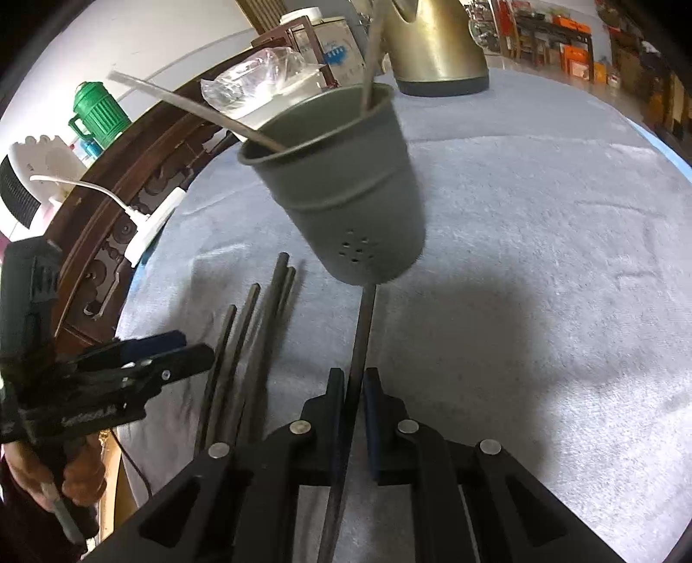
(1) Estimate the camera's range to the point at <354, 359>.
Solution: about 135 mm
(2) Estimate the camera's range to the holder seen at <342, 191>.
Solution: about 102 mm
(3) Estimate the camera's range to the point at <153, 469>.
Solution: about 154 mm
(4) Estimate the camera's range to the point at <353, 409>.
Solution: about 121 mm
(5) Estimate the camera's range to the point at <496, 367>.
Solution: about 115 mm
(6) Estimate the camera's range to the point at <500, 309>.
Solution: about 128 mm
